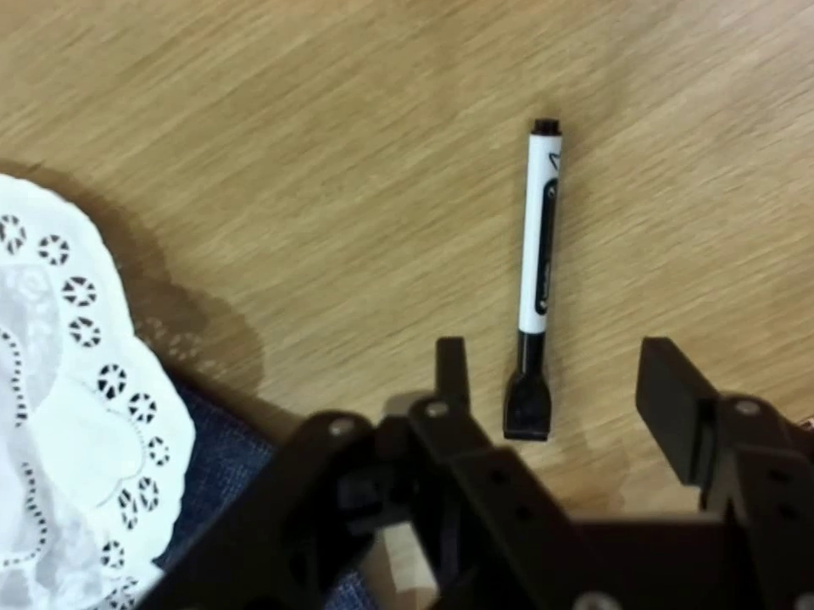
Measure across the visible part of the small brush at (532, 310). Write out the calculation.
Actual size ≈ 11.9 cm
Opposite edges: (526, 439), (542, 119)
Size in the image = √((542 − 526)² + (439 − 119)²) = 320 px
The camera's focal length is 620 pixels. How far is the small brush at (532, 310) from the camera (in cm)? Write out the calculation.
Distance from the camera = focal length × actual size / size in the image = 620 × 11.9 / 320 = 23.1 cm
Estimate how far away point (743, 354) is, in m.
0.239
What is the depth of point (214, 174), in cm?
22.0
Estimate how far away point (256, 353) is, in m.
0.244
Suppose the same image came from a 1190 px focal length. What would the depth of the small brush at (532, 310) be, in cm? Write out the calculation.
Distance from the camera = focal length × actual size / size in the image = 1190 × 11.9 / 320 = 44.3 cm
